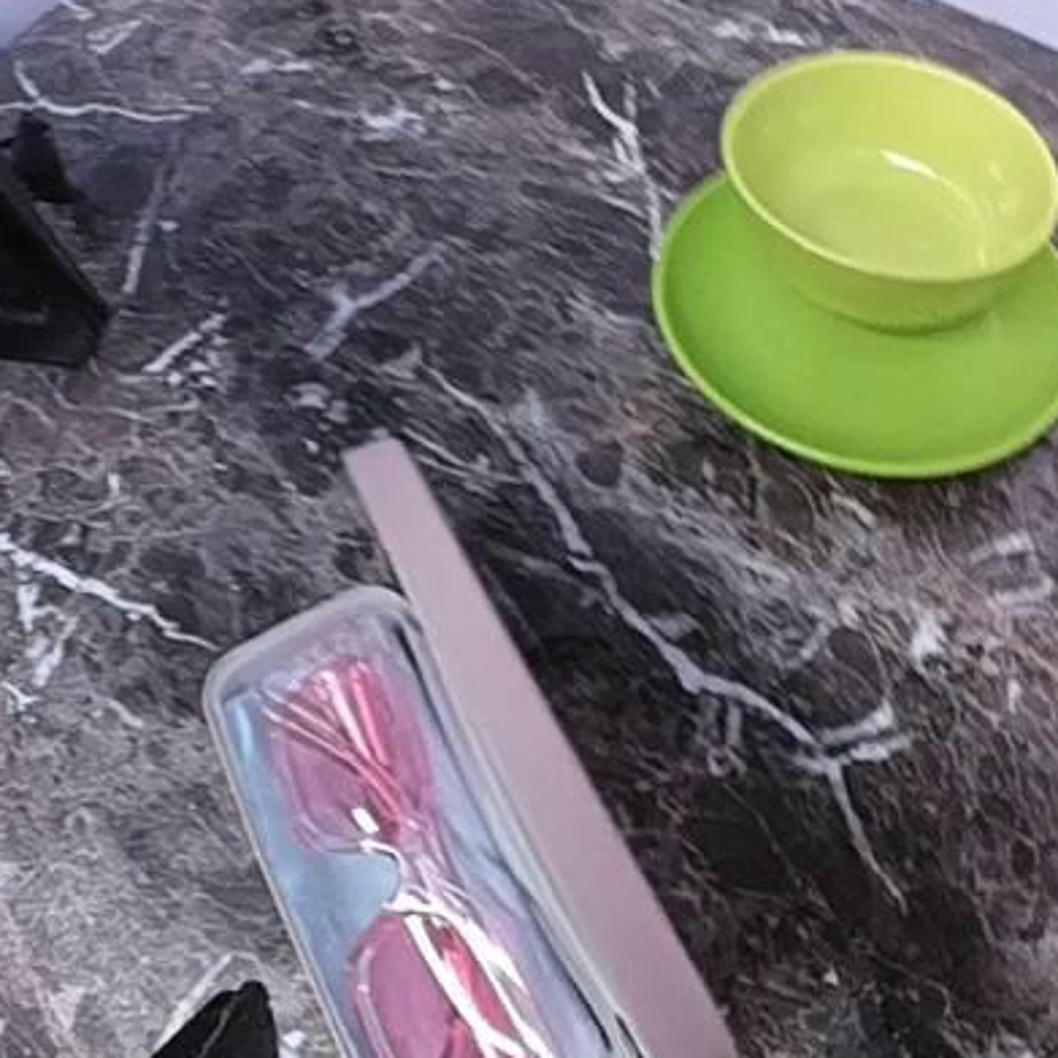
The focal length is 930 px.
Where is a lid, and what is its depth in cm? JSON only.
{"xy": [656, 989], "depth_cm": 15.0}
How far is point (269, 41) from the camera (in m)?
0.447
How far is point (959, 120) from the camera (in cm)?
28.4
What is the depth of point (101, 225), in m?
0.395
